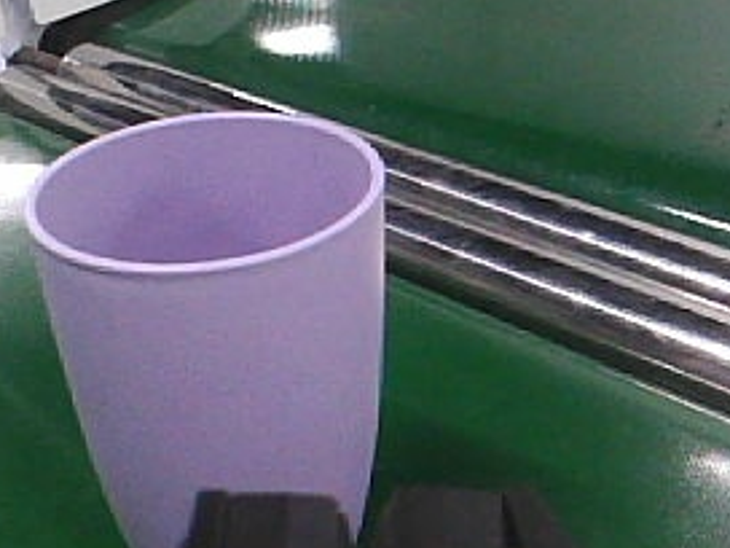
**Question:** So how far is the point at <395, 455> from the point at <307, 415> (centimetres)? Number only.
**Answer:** 9.2

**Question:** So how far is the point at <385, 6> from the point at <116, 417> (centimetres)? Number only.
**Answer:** 44.8

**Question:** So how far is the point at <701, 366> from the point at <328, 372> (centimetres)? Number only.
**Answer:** 16.3

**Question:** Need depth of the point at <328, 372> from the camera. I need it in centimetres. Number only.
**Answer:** 27.5

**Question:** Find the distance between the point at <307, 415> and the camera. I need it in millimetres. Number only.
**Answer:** 276

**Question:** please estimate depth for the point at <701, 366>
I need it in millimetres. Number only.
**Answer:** 397

